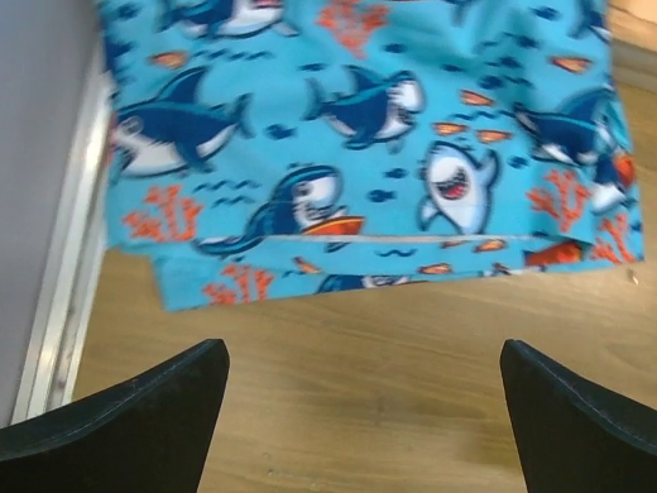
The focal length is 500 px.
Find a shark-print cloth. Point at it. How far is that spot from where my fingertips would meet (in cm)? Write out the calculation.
Where the fingertips would meet: at (362, 350), depth ≈ 14.9 cm
Shark-print cloth: at (322, 135), depth ≈ 31.9 cm
Forward = object depth - fingertip depth = 31.9 - 14.9 = 17.0 cm
Right of the fingertips ≈ -3.3 cm
Down from the fingertips ≈ -11.7 cm
Total distance = √(forward² + right² + down²) = √(17.0² + (-3.3)² + (-11.7)²) = 20.9 cm
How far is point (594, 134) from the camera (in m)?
0.317
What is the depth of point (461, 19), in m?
0.299
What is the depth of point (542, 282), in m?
0.358
